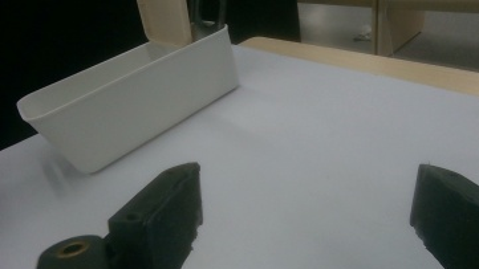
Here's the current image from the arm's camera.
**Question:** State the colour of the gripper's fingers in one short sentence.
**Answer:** The gripper's fingers are black.

**Question:** Could you tell me how long the bin at [133, 100] is in the real world, in centimetres? A rough figure will do. Number only.
**Answer:** 26

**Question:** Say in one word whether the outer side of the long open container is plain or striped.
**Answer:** Plain

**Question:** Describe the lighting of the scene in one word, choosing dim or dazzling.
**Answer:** Dim

